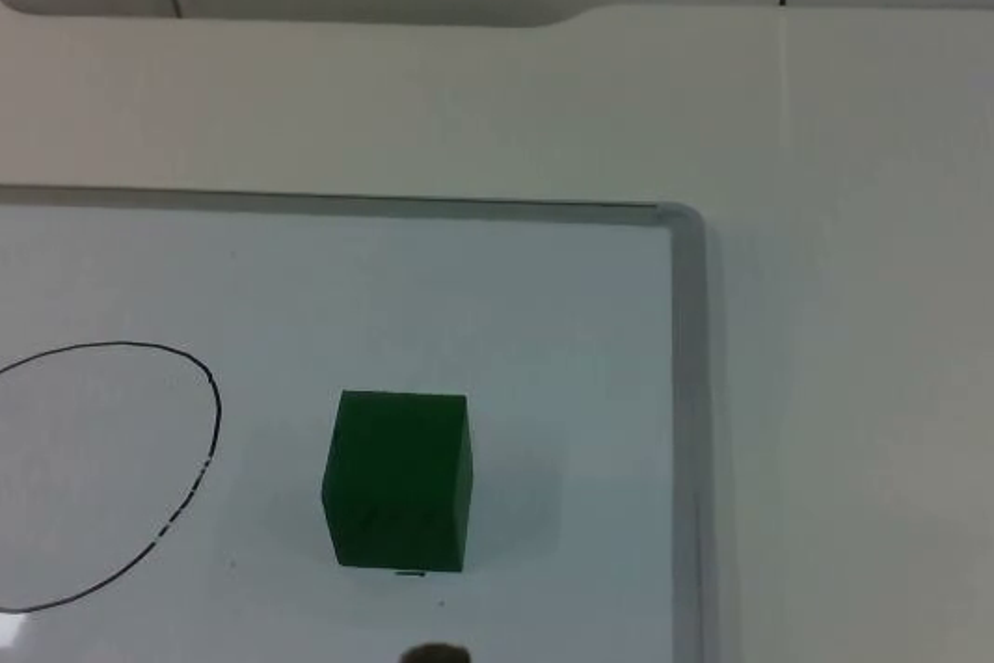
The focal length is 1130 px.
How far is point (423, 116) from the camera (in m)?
0.635
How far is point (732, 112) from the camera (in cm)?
62.9
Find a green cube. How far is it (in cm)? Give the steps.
Pixel: (397, 481)
Opposite edges: (393, 570), (400, 393)
Span in pixels = sqrt((400 - 393)^2 + (570 - 393)^2) = 177 px
Actual span: about 6.8 cm
Distance = focal length * actual span / span in pixels = 1130 * 6.8 / 177 = 43.4 cm
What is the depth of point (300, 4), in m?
0.751
